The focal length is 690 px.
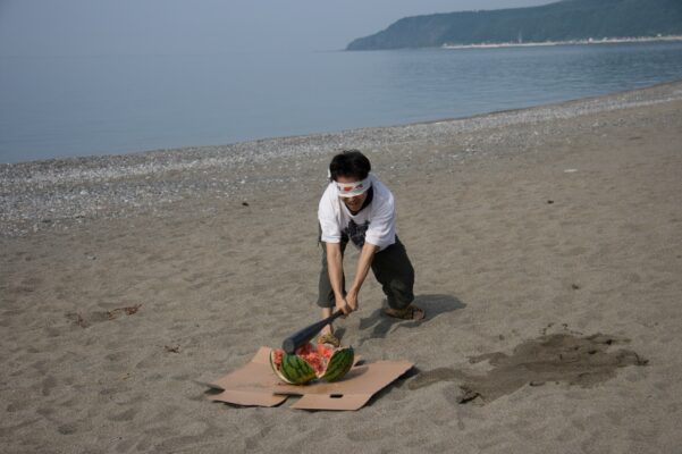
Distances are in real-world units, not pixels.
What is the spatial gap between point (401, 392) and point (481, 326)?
116 centimetres

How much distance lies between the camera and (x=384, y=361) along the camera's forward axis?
450cm

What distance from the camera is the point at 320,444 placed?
139 inches

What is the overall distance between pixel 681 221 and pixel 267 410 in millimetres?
4944

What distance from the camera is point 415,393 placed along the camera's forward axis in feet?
13.1

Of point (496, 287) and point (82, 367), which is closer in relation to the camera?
point (82, 367)

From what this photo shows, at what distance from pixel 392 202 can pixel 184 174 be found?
1020 centimetres

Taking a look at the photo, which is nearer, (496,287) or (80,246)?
(496,287)

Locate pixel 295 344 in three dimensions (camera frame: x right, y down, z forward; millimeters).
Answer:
(-268, 694, 4082)

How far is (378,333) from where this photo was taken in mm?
5199

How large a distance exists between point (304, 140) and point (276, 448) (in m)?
17.1

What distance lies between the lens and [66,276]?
7199 mm

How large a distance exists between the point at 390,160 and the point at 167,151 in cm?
833

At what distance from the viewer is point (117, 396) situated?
14.3ft

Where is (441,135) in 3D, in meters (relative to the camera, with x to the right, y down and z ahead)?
(2.62, -2.37, 17.91)

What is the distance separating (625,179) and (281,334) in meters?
5.85

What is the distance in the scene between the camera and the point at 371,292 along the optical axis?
6172mm

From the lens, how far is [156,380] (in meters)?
4.58

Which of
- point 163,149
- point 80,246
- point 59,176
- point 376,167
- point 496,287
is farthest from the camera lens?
point 163,149

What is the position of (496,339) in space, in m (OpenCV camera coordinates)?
(1.06, 0.77, 4.72)

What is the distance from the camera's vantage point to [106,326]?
5.70 metres

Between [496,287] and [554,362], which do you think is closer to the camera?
[554,362]

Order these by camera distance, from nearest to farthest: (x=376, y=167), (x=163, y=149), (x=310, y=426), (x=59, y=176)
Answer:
1. (x=310, y=426)
2. (x=376, y=167)
3. (x=59, y=176)
4. (x=163, y=149)
